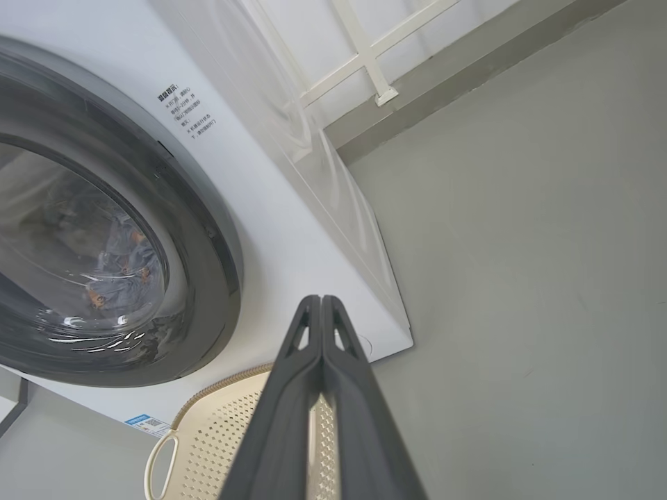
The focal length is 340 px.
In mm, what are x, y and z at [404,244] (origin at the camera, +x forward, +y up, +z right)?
(700, 11, 145)

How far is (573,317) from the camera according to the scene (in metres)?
0.44

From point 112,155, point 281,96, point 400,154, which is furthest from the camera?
point 400,154

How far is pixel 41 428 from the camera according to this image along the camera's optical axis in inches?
41.38

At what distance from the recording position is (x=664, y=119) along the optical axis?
0.56 meters

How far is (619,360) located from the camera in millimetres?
380

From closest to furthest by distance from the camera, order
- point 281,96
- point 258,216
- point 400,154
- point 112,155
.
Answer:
point 112,155
point 258,216
point 281,96
point 400,154

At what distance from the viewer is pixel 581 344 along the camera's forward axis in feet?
1.35

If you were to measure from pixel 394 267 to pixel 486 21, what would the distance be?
876 millimetres

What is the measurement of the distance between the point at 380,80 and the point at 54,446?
1449 millimetres

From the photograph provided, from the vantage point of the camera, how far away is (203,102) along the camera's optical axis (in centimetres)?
28.5

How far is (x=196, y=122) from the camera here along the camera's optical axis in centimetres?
29.4

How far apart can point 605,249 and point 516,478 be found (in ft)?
1.04

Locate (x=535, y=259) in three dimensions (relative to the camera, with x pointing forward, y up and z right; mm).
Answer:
(520, -14, 300)

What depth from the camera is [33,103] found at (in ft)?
0.79

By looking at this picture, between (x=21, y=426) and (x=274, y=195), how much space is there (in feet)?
5.01

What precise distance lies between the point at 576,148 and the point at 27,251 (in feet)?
2.94

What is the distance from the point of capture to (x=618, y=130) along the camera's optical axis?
59.6 centimetres

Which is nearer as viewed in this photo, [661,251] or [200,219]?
[200,219]

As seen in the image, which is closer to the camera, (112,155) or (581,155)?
(112,155)

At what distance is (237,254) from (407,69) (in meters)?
0.99

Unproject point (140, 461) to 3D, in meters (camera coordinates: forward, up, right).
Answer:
(0.696, -0.458, -0.415)
